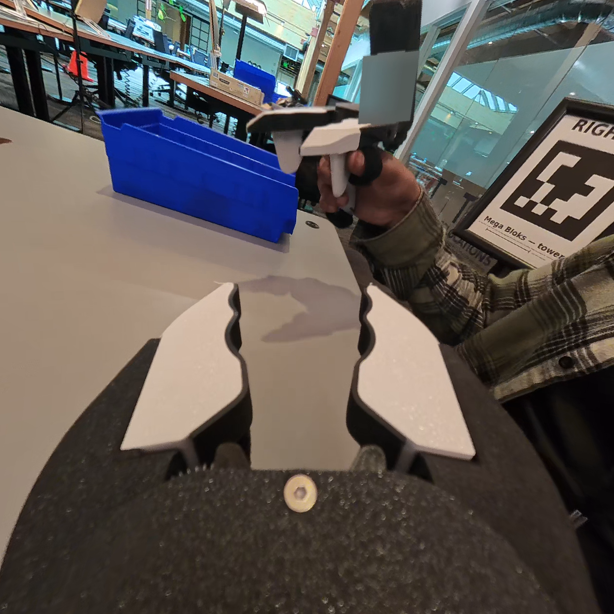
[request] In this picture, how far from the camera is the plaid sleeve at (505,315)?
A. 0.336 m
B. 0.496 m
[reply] A
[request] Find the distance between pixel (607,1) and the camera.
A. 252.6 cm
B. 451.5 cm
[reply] A
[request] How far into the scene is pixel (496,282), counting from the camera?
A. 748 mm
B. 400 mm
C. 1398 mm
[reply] B
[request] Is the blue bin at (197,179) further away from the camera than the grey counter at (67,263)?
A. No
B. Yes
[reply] B
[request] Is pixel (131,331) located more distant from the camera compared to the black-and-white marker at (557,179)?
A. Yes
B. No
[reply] B
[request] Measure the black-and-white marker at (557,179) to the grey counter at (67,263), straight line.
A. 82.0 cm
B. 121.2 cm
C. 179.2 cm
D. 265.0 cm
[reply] A
